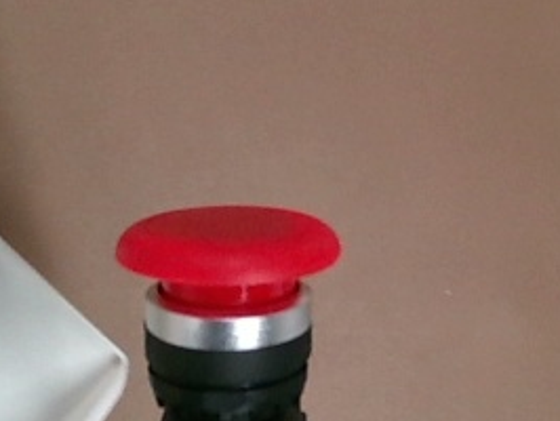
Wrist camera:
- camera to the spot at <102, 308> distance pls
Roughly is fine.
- 18 inches
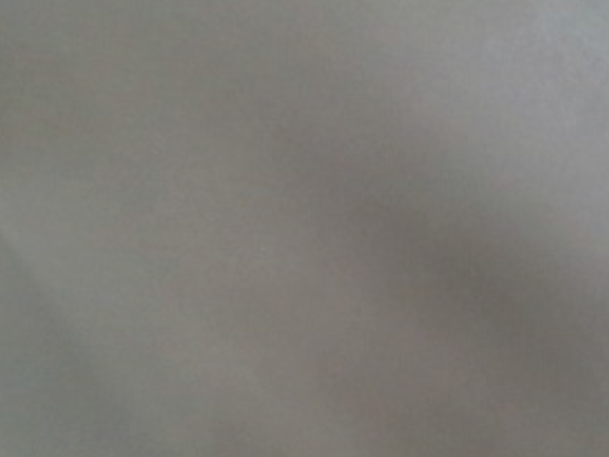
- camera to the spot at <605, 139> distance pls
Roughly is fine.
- 18 inches
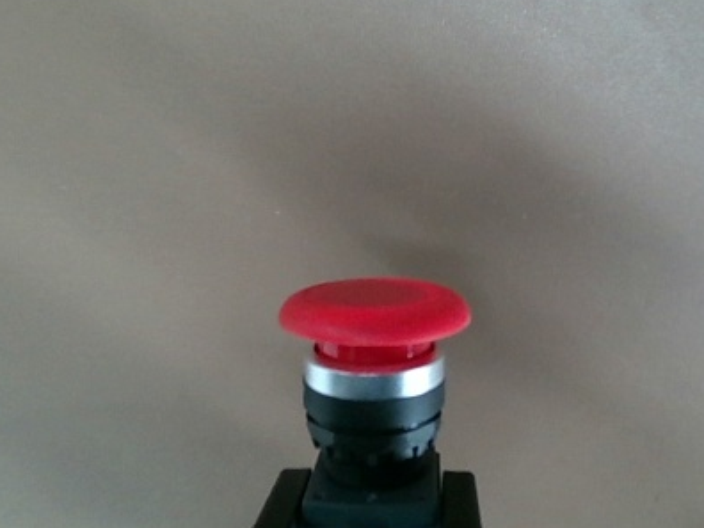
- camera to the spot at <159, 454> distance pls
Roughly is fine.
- 12 inches
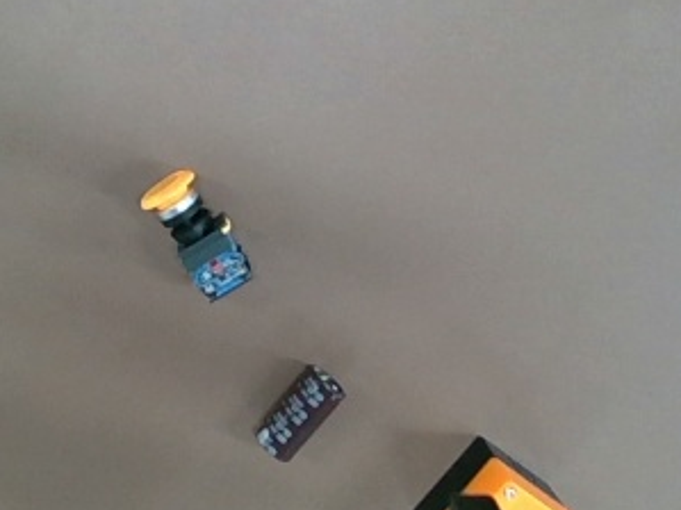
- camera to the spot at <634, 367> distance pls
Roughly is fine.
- 25 inches
